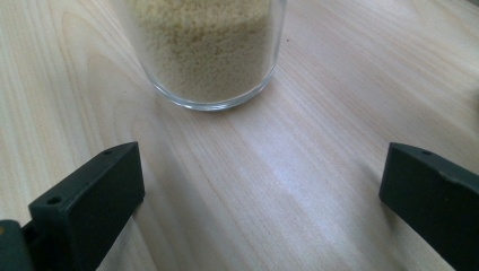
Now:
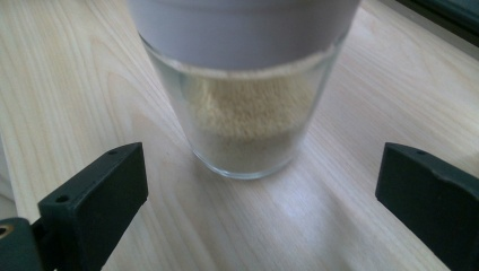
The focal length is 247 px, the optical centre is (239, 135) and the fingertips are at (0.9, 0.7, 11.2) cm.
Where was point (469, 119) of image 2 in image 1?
[459, 58]
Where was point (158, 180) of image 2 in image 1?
[113, 118]
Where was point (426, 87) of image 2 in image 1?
[413, 27]
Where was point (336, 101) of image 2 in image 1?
[315, 39]
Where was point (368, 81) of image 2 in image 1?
[351, 21]
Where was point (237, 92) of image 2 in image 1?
out of view
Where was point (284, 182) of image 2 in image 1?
[253, 118]
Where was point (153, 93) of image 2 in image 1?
[113, 31]
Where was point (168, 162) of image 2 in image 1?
[125, 100]
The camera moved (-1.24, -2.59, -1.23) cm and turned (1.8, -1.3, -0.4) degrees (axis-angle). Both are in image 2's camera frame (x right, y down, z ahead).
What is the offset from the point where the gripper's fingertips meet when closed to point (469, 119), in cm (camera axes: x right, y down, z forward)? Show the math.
Same point in image 1: (459, 58)
Lens distortion: small
Without the rotation = (459, 58) rotated by (-1.8, 1.3, 0.4) degrees = (468, 67)
Shift in y = 67 - 119 = -52 px
Pixels from centre = 67 - 135 = -68 px
Depth = (focal length · move down - pixels from centre · move ahead) / shift = (247 · (-2.59) - (-68) · (-1.23)) / (-52) = (-639.73 - 83.64) / (-52) = -723.37 / (-52) = 13.9 cm
Right of the camera ≈ 13.1 cm
Down from the camera ≈ -0.9 cm
Offset = (right, down, depth) - fingertips = (13.1, -0.9, 13.9) - (0.9, 0.7, 11.2) = (12.2, -1.6, 2.7) cm
Between the fingers? no
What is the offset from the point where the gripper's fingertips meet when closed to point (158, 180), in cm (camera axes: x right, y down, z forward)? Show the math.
Same point in image 1: (113, 118)
Lens distortion: small
Without the rotation = (113, 118) rotated by (-1.8, 1.3, 0.4) degrees = (120, 125)
Shift in y = 125 - 180 = -55 px
Pixels from centre = 125 - 135 = -10 px
Depth = (focal length · move down - pixels from centre · move ahead) / shift = (247 · (-2.59) - (-10) · (-1.23)) / (-55) = (-639.73 - 12.3) / (-55) = -652.03 / (-55) = 11.9 cm
Right of the camera = (x - centre x) · depth / focal length = (158 - 239) · 11.9 / 247 = -3.9 cm
Down from the camera = (y - centre y) · depth / focal length = (180 - 135) · 11.9 / 247 = 2.2 cm
Offset = (right, down, depth) - fingertips = (-3.9, 2.2, 11.9) - (0.9, 0.7, 11.2) = (-4.8, 1.5, 0.7) cm
Between the fingers? maybe
